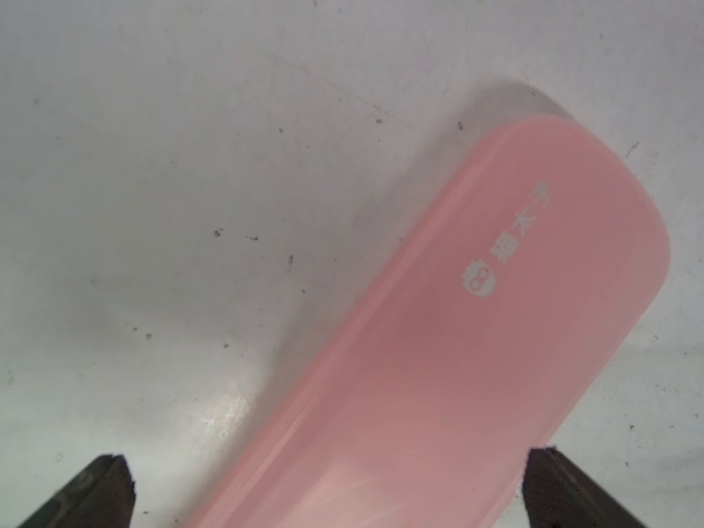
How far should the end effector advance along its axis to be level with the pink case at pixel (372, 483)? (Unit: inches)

1.1 inches

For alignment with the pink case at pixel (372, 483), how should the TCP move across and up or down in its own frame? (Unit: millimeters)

20 millimeters to the right, 48 millimeters down

